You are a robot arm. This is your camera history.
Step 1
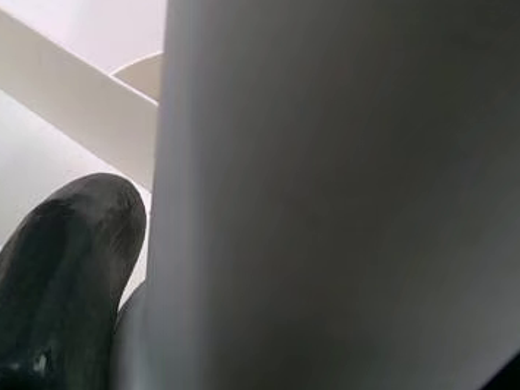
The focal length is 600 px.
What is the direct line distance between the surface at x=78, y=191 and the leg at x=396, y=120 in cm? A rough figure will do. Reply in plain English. Going straight from the surface at x=78, y=191 to the leg at x=396, y=120 covers 5 centimeters.
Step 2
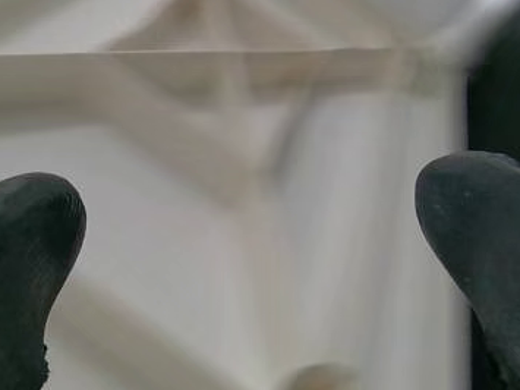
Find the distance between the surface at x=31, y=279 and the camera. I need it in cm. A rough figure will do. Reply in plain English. The estimated depth of the surface at x=31, y=279 from the camera is 8 centimeters.
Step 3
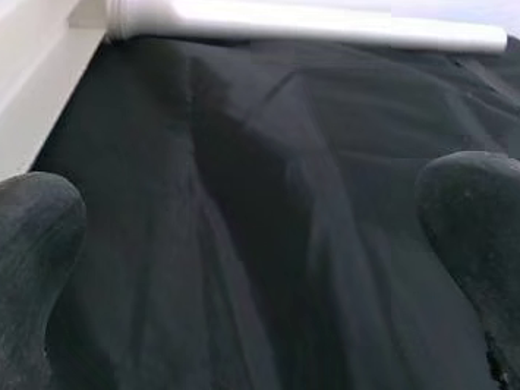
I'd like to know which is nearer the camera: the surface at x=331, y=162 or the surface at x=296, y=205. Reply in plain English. Of the surface at x=331, y=162 and the surface at x=296, y=205, the camera is closer to the surface at x=296, y=205.
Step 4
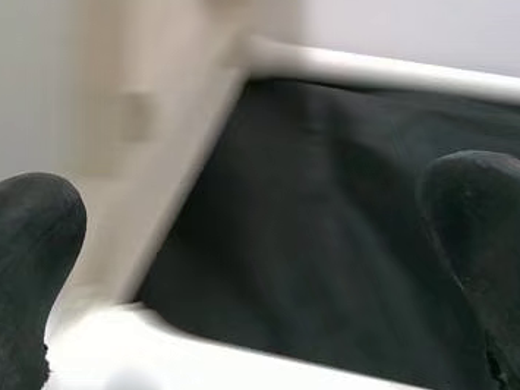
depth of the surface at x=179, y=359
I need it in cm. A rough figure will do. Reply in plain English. Looking through the camera, the surface at x=179, y=359 is about 18 centimeters away.
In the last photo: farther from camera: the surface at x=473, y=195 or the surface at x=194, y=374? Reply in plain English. Ranking the surface at x=473, y=195 and the surface at x=194, y=374 by depth, the farther comes out as the surface at x=194, y=374.
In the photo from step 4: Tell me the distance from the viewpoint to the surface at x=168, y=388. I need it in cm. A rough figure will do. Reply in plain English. The camera is separated from the surface at x=168, y=388 by 17 centimeters.
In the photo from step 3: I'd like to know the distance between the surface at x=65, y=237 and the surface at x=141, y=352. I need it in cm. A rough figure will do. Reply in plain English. The direct distance between the surface at x=65, y=237 and the surface at x=141, y=352 works out to 13 centimeters.
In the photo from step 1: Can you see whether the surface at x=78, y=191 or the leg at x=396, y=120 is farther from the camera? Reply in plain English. Comparing the surface at x=78, y=191 with the leg at x=396, y=120, the object at greater depth is the surface at x=78, y=191.
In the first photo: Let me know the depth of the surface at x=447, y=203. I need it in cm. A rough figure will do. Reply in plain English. Relative to the camera, the surface at x=447, y=203 sits at a depth of 5 centimeters.
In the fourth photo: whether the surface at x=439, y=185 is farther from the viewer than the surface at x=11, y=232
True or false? True
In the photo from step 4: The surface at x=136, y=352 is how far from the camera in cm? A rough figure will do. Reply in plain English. Relative to the camera, the surface at x=136, y=352 sits at a depth of 17 centimeters.
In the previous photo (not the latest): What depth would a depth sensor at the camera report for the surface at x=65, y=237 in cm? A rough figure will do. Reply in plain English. The camera's distance to the surface at x=65, y=237 comes out to 9 centimeters.
